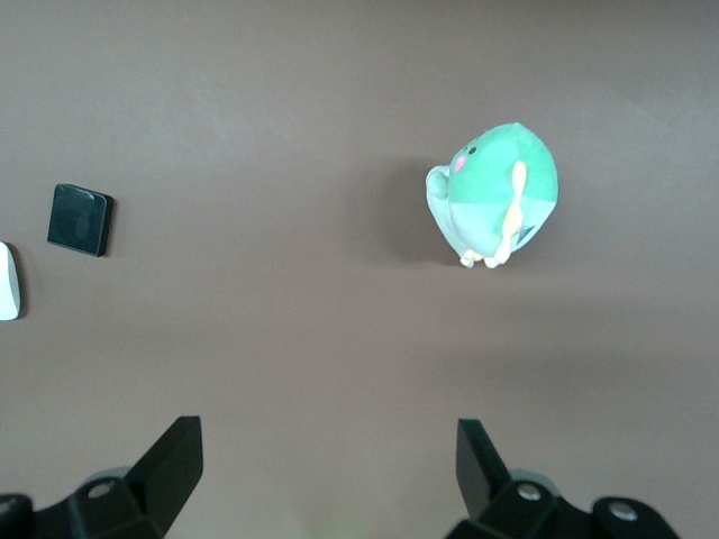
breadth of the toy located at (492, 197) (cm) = 10.7
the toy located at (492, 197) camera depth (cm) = 39.6
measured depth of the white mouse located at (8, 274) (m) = 0.591
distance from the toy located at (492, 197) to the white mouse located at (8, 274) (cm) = 64.0
